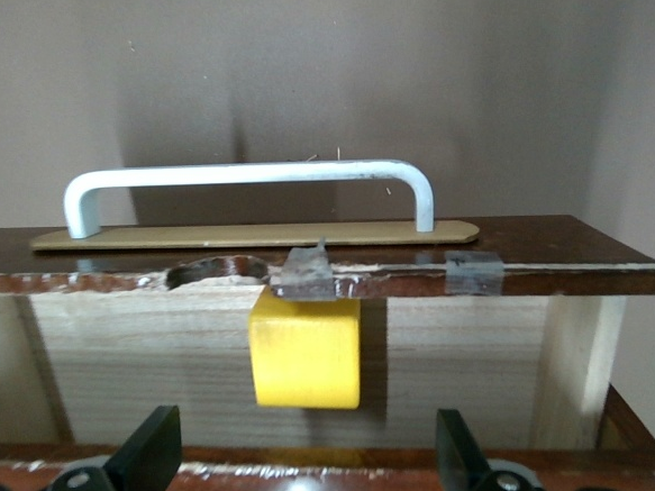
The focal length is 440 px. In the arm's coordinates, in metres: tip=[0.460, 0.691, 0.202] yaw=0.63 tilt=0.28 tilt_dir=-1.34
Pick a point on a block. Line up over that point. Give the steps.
Block: at (306, 353)
Spot straight below the gripper: (324, 367)
Gap right in the picture ≈ -0.007 m
Gap up in the picture ≈ 0.007 m
Picture right, in the arm's axes = (cos(yaw), sin(yaw)) = (cos(0.63), sin(0.63)) = (0.808, 0.589)
Picture up, in the arm's axes = (-sin(yaw), cos(yaw)) = (-0.589, 0.808)
Move = gap right × picture right + gap up × picture up = -0.007 × (0.808, 0.589) + 0.007 × (-0.589, 0.808) = (-0.010, 0.002) m
Goal = tip + move = (0.460, 0.691) + (-0.010, 0.002) = (0.450, 0.693) m
Distance to move = √((-0.010)² + 0.002²) = 0.010 m
Lined up to begin with (within 0.02 m)? 0.010 < 0.02, so yes
